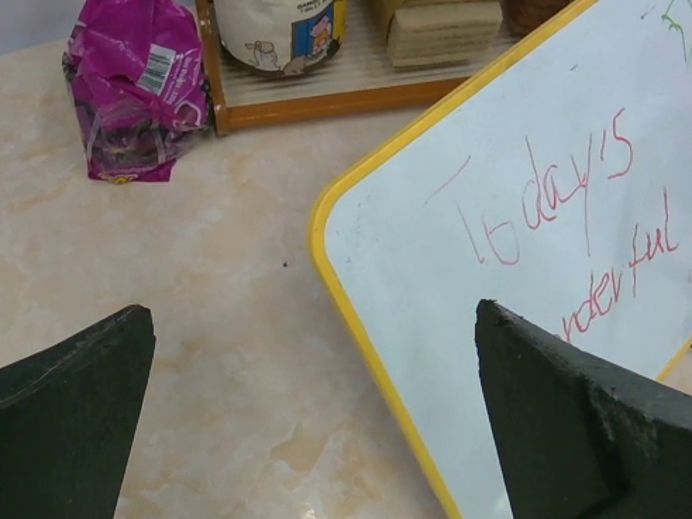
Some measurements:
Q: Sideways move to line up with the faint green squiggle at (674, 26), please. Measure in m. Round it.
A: right 0.21 m
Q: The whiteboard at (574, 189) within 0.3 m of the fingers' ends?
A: yes
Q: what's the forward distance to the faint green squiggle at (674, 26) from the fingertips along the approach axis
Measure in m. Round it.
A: 0.22 m
